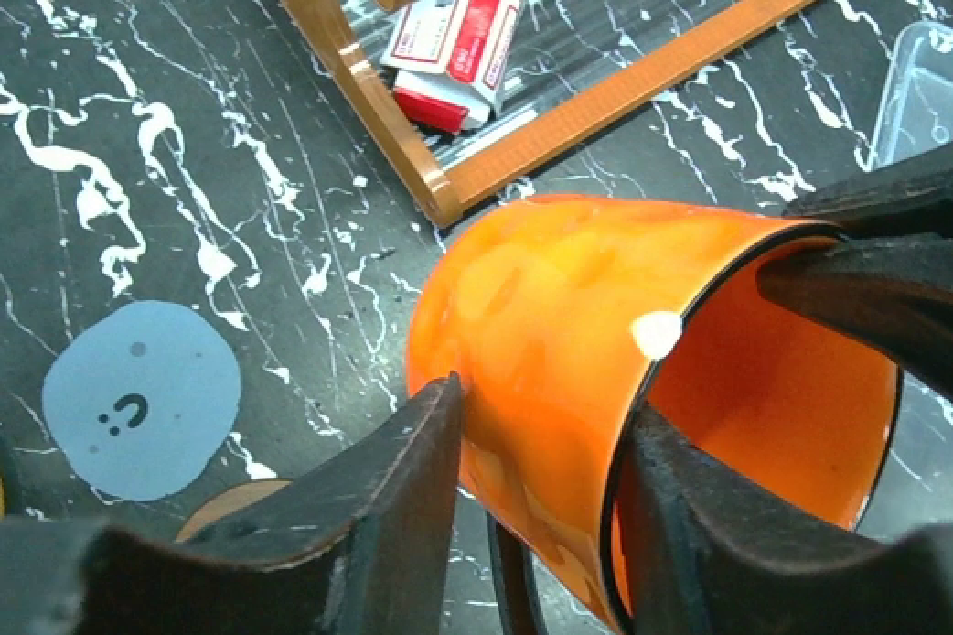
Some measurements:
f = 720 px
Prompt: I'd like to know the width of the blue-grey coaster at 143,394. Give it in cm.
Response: 8.4 centimeters

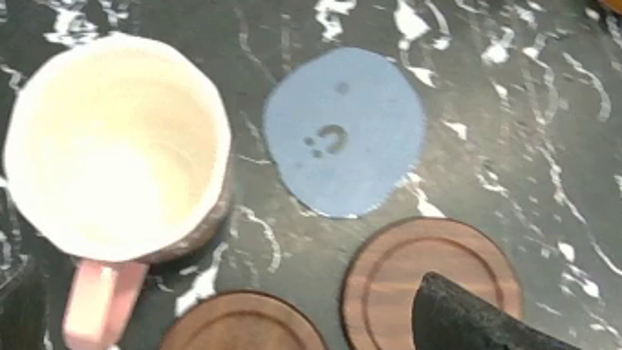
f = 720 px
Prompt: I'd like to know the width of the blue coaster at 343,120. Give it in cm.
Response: 8.4 centimeters

